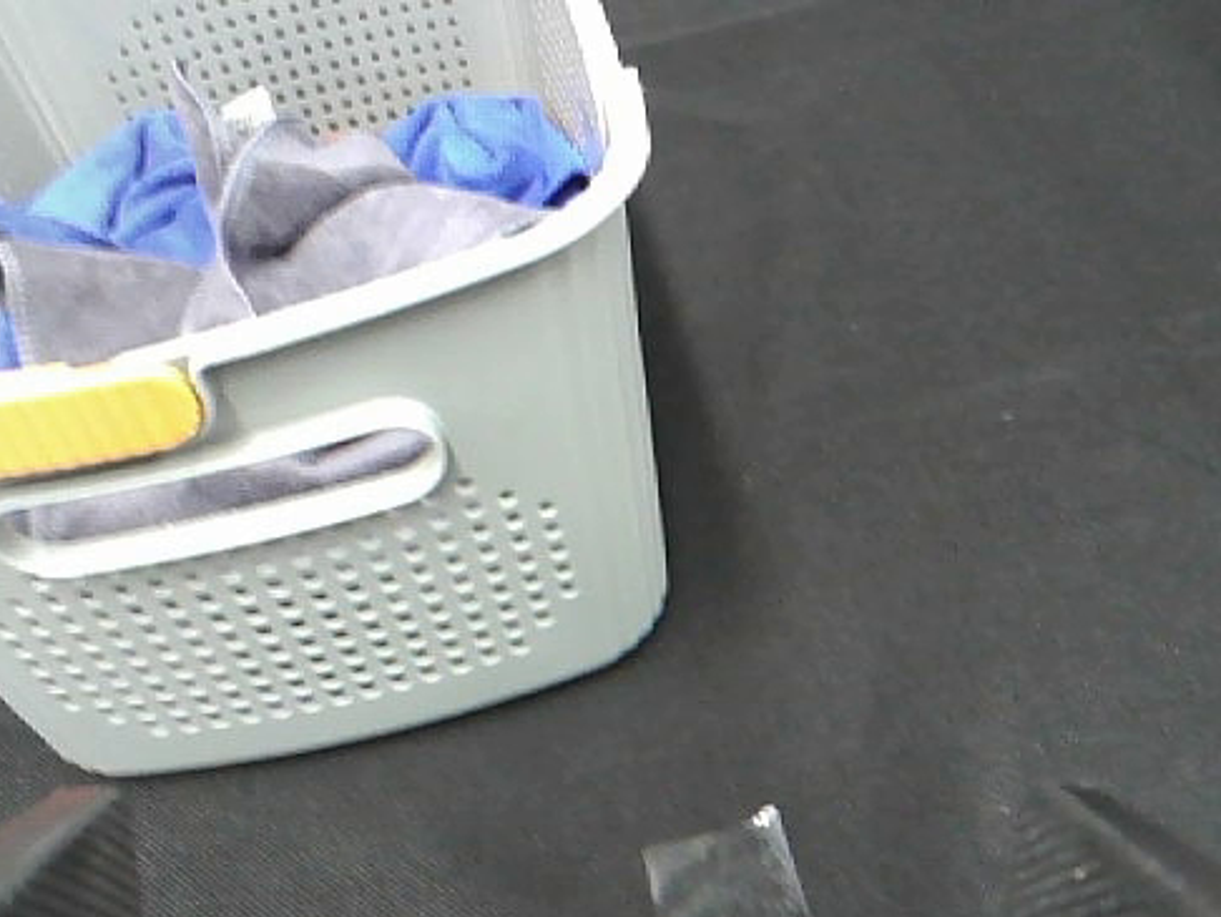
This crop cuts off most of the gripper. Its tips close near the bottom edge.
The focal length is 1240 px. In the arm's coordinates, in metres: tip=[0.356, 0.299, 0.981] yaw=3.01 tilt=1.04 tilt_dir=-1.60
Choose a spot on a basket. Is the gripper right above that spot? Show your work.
Basket: at (380, 626)
Spot straight below the gripper: below the image
Error right in the image ≈ -0.086 m
Error up in the image ≈ 0.167 m
Image right, in the arm's axes = (cos(yaw), sin(yaw)) = (cos(3.01), sin(3.01)) = (-0.991, 0.131)
Image up, in the arm's axes = (-sin(yaw), cos(yaw)) = (-0.131, -0.991)
Move = error right × image right + error up × image up = -0.086 × (-0.991, 0.131) + 0.167 × (-0.131, -0.991) = (0.063, -0.177) m
New position = tip + move = (0.356, 0.299) + (0.063, -0.177) = (0.419, 0.122) m
Distance to move = √(0.063² + (-0.177)²) = 0.188 m
Lined up (within 0.02 m)? 0.188 ≥ 0.02, so no
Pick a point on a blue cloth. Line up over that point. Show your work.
Blue cloth: at (491, 139)
Spot straight below the gripper: below the image
Error right in the image ≈ -0.059 m
Error up in the image ≈ 0.397 m
Image right, in the arm's axes = (cos(yaw), sin(yaw)) = (cos(3.01), sin(3.01)) = (-0.991, 0.131)
Image up, in the arm's axes = (-sin(yaw), cos(yaw)) = (-0.131, -0.991)
Move = error right × image right + error up × image up = -0.059 × (-0.991, 0.131) + 0.397 × (-0.131, -0.991) = (0.006, -0.401) m
New position = tip + move = (0.356, 0.299) + (0.006, -0.401) = (0.362, -0.102) m
Distance to move = √(0.006² + (-0.401)²) = 0.401 m
Lined up already (within 0.02 m)? 0.401 ≥ 0.02, so no
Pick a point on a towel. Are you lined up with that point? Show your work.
Towel: at (315, 204)
Spot straight below the gripper: below the image
Error right in the image ≈ -0.117 m
Error up in the image ≈ 0.333 m
Image right, in the arm's axes = (cos(yaw), sin(yaw)) = (cos(3.01), sin(3.01)) = (-0.991, 0.131)
Image up, in the arm's axes = (-sin(yaw), cos(yaw)) = (-0.131, -0.991)
Move = error right × image right + error up × image up = -0.117 × (-0.991, 0.131) + 0.333 × (-0.131, -0.991) = (0.072, -0.345) m
New position = tip + move = (0.356, 0.299) + (0.072, -0.345) = (0.428, -0.046) m
Distance to move = √(0.072² + (-0.345)²) = 0.352 m
Lined up (within 0.02 m)? 0.352 ≥ 0.02, so no
